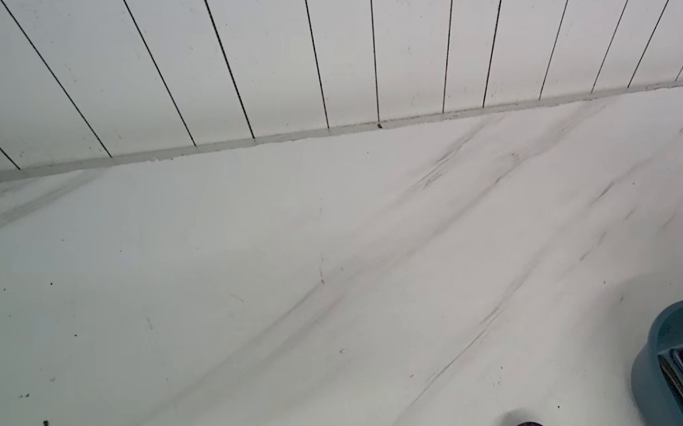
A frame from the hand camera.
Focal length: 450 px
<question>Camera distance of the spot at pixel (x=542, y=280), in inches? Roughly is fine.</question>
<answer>15 inches</answer>
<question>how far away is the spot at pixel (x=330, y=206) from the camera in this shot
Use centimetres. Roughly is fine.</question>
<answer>45 centimetres</answer>
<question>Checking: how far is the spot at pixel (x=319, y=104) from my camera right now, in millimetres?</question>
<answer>511 millimetres</answer>
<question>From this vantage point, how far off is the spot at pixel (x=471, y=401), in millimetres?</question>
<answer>326 millimetres</answer>
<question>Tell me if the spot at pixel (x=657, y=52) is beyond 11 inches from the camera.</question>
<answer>yes</answer>
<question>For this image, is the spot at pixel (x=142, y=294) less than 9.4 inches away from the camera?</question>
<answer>no</answer>
